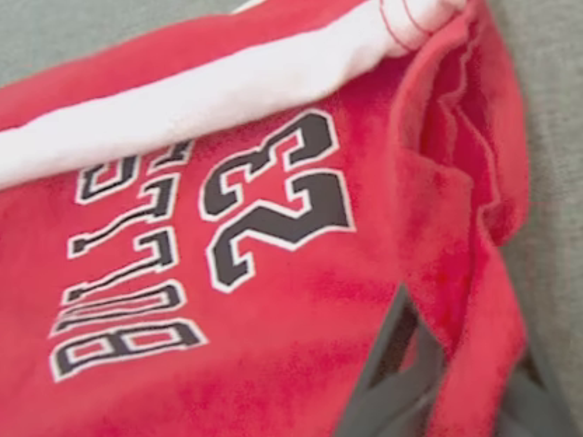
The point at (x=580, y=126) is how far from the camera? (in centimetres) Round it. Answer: About 13 cm.
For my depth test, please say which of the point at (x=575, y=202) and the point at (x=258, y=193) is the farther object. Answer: The point at (x=258, y=193).
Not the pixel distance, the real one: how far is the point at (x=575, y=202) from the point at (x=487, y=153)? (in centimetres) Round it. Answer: About 2 cm.
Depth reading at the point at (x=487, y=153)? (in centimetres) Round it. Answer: About 13 cm.
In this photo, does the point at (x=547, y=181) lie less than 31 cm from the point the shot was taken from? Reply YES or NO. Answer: YES.
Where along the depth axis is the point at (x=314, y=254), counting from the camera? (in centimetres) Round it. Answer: About 13 cm.
